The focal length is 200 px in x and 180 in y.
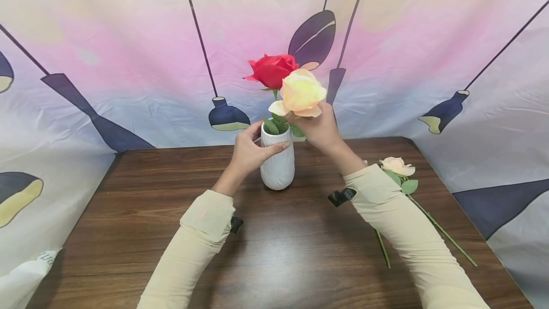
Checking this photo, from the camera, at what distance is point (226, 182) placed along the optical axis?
0.362 m

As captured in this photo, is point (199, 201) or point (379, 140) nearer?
point (199, 201)

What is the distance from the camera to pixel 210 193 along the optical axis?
34.3 cm

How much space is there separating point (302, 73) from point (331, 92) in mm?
273

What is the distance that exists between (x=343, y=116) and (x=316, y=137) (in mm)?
307

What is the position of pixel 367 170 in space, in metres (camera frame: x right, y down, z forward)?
(0.138, 0.029, 0.319)

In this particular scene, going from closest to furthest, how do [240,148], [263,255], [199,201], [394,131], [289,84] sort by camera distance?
[289,84] → [199,201] → [240,148] → [263,255] → [394,131]

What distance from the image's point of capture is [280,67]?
0.305 m

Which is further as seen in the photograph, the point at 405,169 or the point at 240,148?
the point at 405,169

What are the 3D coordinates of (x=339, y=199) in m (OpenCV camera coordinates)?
(0.111, 0.095, 0.380)

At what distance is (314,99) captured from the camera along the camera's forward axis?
0.299 m

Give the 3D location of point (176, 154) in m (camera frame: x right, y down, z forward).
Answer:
(-0.343, 0.001, 0.665)

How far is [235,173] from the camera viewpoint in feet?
1.210

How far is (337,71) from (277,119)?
0.775 feet

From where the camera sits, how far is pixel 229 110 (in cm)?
53.7

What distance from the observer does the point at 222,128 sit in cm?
59.9

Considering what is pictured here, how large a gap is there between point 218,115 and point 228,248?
1.221ft

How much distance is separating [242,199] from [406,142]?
1.922 ft

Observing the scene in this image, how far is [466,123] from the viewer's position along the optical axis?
19.01 inches

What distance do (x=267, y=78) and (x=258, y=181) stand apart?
0.347 metres

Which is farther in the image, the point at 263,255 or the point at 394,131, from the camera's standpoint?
the point at 394,131

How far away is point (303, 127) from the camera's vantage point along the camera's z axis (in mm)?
348

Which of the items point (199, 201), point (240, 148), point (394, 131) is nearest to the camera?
point (199, 201)
